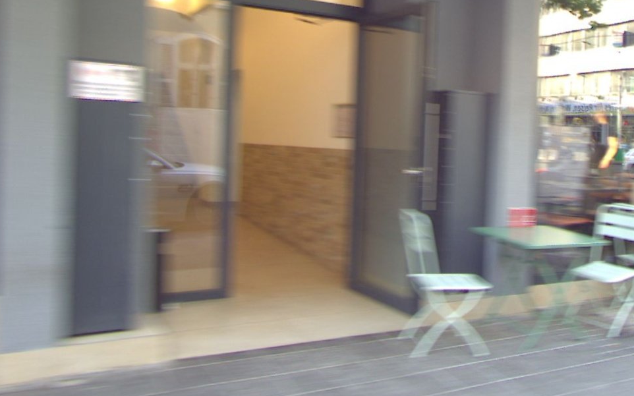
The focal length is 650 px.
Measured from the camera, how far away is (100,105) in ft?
13.0

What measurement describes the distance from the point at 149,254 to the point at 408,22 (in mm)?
2636

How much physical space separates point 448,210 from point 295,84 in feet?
10.0

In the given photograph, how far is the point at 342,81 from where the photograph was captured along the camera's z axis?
20.7 ft

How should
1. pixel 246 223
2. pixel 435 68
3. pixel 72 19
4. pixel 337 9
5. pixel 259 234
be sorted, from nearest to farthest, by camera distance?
pixel 72 19 → pixel 435 68 → pixel 337 9 → pixel 259 234 → pixel 246 223

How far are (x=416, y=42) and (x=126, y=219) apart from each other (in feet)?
7.81

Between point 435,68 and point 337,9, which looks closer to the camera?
point 435,68

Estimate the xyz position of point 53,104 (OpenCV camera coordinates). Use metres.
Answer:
(-1.43, -0.50, 3.77)

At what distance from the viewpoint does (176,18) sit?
35.1ft

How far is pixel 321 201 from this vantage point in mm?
6763

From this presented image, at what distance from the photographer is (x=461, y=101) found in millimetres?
4934

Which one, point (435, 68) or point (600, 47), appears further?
point (600, 47)

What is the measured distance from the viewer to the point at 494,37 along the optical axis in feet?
16.3

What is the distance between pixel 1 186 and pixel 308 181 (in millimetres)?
3763

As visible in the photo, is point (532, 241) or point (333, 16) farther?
point (333, 16)

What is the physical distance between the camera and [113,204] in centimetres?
403

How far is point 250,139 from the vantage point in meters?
8.99

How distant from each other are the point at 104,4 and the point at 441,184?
2.68 meters

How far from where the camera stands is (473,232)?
4681 mm

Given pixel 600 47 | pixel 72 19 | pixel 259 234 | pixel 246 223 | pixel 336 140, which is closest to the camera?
pixel 72 19

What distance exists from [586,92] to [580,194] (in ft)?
138

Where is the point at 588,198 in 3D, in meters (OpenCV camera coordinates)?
(2.52, 0.01, 5.76)

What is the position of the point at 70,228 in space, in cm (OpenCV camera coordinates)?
(-138, 16, 393)
